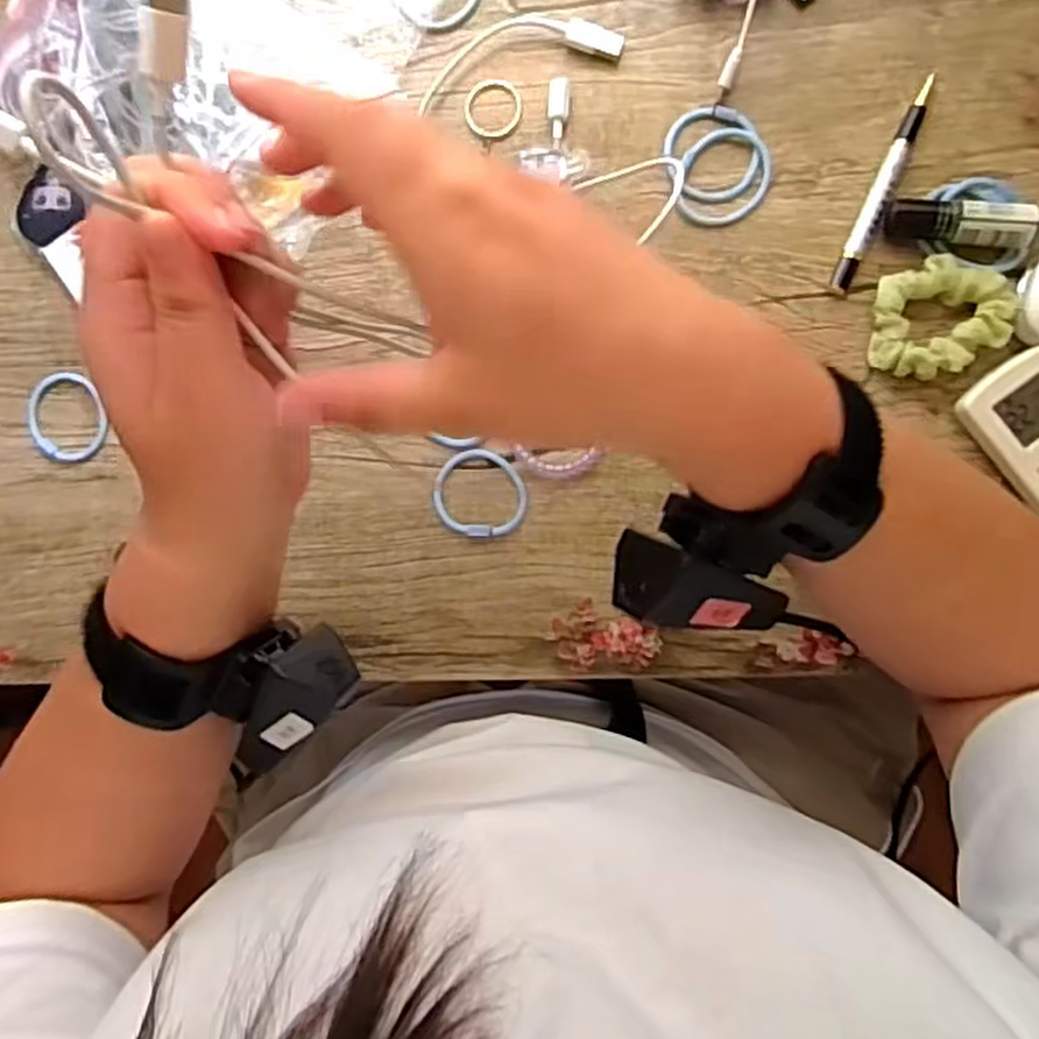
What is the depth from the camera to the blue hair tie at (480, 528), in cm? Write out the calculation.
Edges: (431, 493), (528, 493)
Real span across the view ≈ 5.1 cm
Apparent span = 528 − 431 = 97 px
Focal length ≈ 830 px
Depth = focal length × real span ÷ apparent span = 830 × 5.1 ÷ 97 = 43.6 cm
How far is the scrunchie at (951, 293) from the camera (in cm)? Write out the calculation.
Edges: (871, 315), (1017, 315)
Real span across the view ≈ 7.2 cm
Apparent span = 1017 − 871 = 146 px
Depth = focal length × real span ÷ apparent span = 830 × 7.2 ÷ 146 = 40.9 cm
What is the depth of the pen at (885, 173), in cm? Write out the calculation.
Edges: (935, 73), (835, 292)
Real span across the view ≈ 12.0 cm
Apparent span = √((935 − 835)² + (292 − 73)²) = 241 px
Depth = focal length × real span ÷ apparent span = 830 × 12.0 ÷ 241 = 41.3 cm
